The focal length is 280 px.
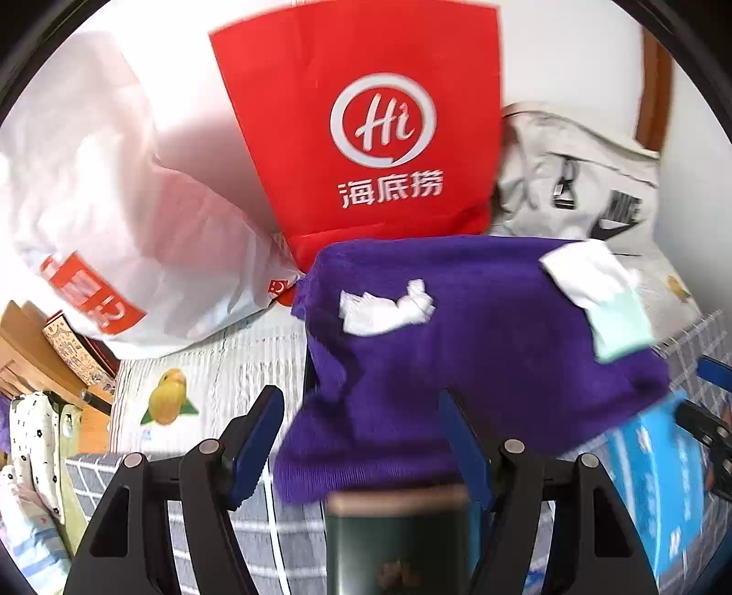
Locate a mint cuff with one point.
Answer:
[604,298]

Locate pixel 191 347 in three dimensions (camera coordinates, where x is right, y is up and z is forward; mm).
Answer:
(-189, -33, 272)

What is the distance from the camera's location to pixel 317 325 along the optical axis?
21.6 cm

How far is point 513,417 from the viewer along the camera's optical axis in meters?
0.190

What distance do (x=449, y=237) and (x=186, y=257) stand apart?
0.245 metres

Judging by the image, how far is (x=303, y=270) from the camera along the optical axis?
313mm

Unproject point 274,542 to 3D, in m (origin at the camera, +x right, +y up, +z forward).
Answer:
(-0.064, -0.165, 0.150)

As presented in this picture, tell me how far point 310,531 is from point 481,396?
0.552 ft

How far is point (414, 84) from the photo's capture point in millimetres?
158

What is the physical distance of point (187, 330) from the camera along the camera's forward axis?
230mm

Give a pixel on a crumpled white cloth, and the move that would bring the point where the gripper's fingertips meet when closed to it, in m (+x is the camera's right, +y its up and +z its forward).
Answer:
(387, 309), offset (0.023, 0.042, 0.119)

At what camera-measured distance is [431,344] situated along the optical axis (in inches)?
9.31

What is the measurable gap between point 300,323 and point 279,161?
154mm

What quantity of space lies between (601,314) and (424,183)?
21.5 centimetres

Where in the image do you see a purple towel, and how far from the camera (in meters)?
(458,330), 0.243 meters

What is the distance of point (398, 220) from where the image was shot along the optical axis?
0.268 meters

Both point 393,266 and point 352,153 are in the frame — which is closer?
point 352,153

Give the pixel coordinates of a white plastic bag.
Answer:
[119, 192]

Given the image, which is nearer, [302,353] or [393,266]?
[302,353]

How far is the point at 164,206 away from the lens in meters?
0.158

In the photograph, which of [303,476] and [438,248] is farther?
[438,248]
